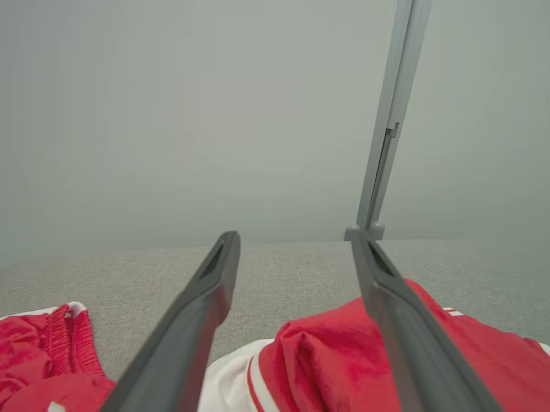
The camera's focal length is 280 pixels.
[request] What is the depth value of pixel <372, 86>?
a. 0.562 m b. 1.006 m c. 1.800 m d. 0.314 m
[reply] a
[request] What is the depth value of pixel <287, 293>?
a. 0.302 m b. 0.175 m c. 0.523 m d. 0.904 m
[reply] a
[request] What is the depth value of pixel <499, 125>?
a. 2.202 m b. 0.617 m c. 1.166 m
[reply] b
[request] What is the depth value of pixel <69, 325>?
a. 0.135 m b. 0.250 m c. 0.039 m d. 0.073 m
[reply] b
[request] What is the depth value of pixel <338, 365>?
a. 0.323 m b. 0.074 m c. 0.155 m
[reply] c
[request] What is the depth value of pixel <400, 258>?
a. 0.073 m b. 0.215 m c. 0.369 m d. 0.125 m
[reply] c
